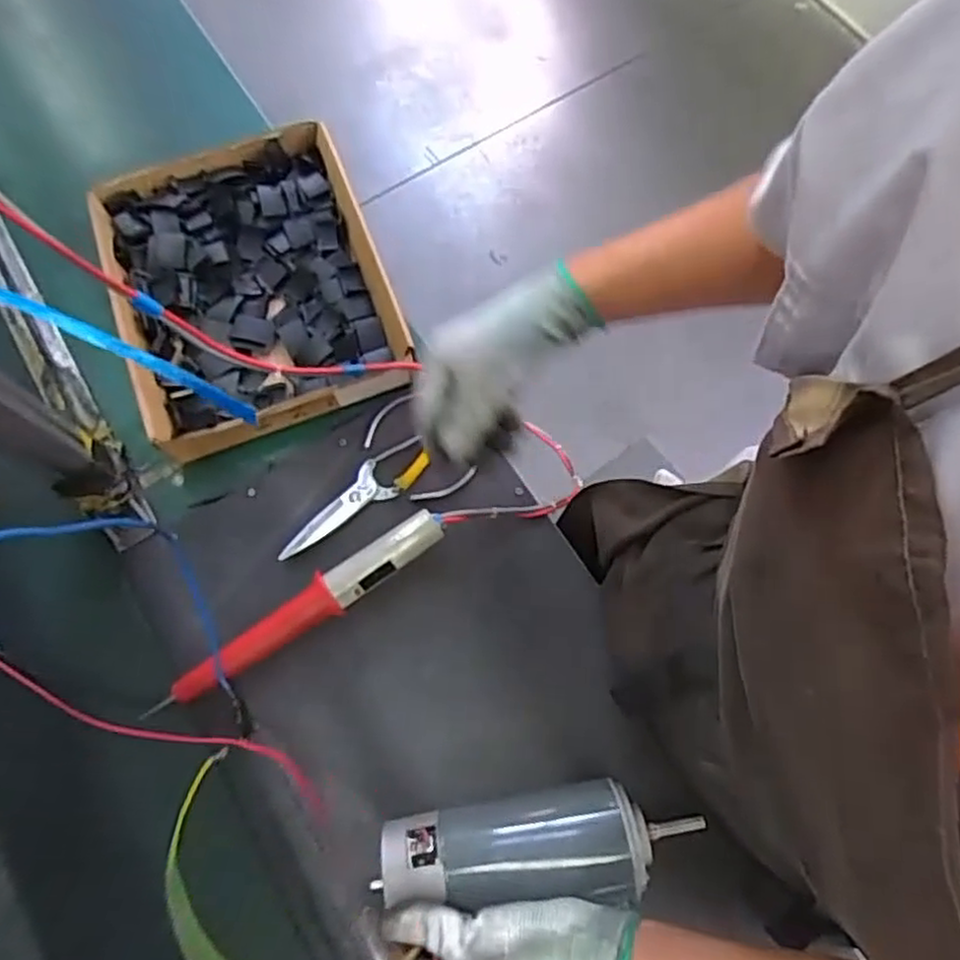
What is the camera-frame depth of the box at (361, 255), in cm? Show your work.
Opposite edges: (196, 153), (289, 428)
True size across the line of sight ≈ 28.1 cm
Size in pixels = √((289 − 196)² + (428 − 153)²) = 290 px
Focal length ≈ 710 px
Distance from the camera = focal length × true size / size in pixels = 710 × 28.1 / 290 = 68.8 cm
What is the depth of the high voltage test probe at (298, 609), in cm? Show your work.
Opposite edges: (147, 716), (429, 511)
True size across the line of sight ≈ 29.1 cm
Size in pixels = √((429 − 147)² + (716 − 511)²) = 349 px
Distance from the camera = focal length × true size / size in pixels = 710 × 29.1 / 349 = 59.2 cm
